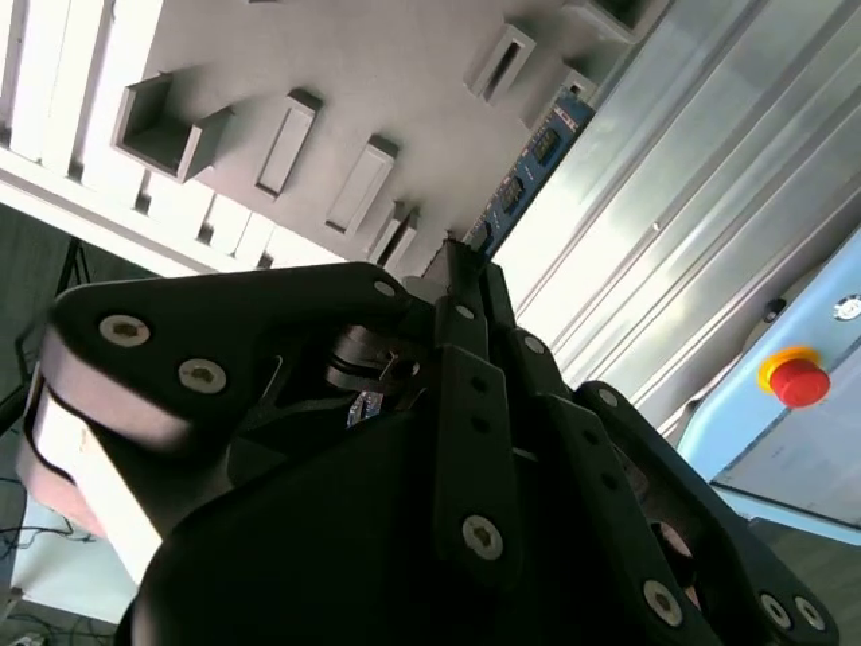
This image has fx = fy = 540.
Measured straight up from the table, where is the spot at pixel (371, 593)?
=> around 10.4 inches
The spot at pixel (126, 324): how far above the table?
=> around 9.3 inches
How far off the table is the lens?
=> around 11.8 inches
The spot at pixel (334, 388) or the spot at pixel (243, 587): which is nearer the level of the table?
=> the spot at pixel (334, 388)
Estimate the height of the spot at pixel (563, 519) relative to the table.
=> around 9.7 inches
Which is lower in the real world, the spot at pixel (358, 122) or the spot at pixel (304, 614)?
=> the spot at pixel (358, 122)
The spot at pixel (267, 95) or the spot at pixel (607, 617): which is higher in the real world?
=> the spot at pixel (607, 617)
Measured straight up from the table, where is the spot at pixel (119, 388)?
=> around 9.7 inches
